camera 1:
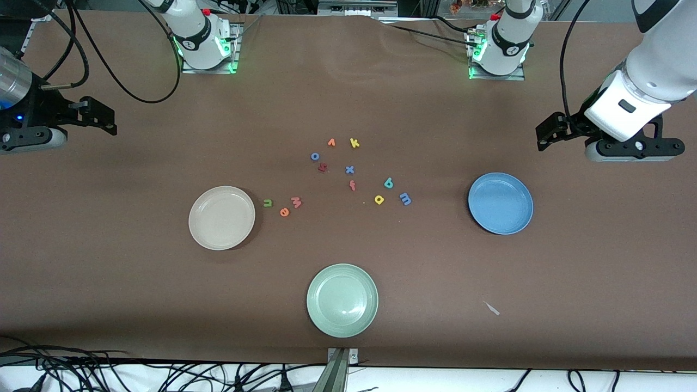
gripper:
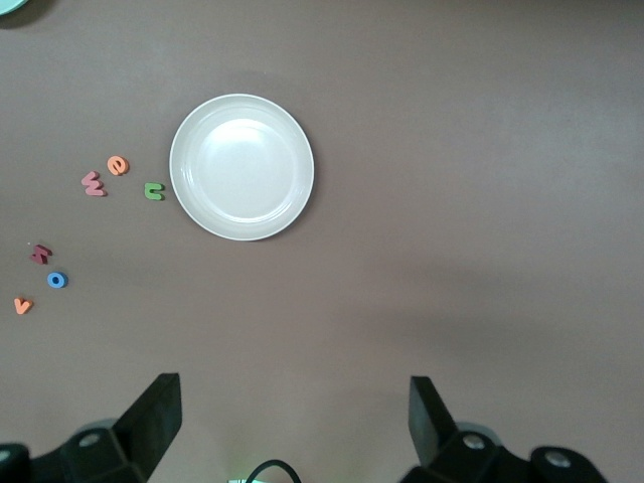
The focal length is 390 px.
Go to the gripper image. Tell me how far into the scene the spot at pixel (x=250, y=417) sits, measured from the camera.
around 64.3 centimetres

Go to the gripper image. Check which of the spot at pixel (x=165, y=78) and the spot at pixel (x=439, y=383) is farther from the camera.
the spot at pixel (x=439, y=383)

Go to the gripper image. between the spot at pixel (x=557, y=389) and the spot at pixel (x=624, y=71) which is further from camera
the spot at pixel (x=557, y=389)

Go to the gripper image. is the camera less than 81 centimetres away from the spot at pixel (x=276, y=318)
yes

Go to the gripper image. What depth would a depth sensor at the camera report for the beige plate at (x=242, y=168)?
around 55.3 centimetres

